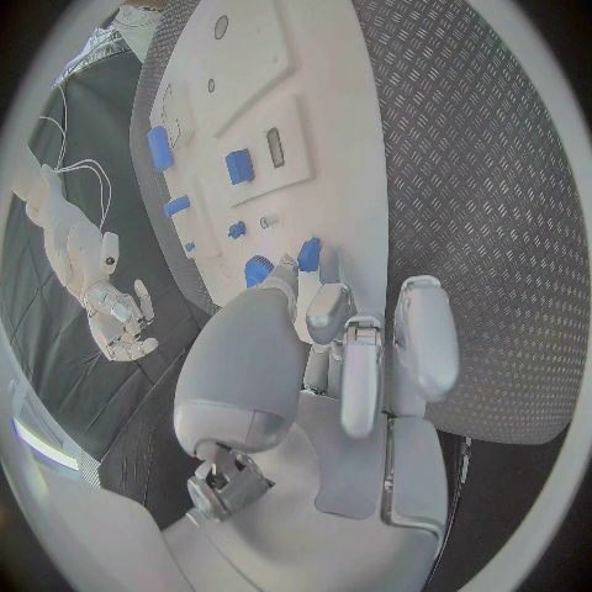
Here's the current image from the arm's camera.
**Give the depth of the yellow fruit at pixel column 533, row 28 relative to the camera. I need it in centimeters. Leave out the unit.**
not in this picture

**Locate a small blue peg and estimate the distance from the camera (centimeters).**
column 310, row 255, 13.3 centimetres

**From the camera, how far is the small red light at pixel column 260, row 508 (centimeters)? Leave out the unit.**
not visible

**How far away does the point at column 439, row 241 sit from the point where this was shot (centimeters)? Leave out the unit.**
8.7

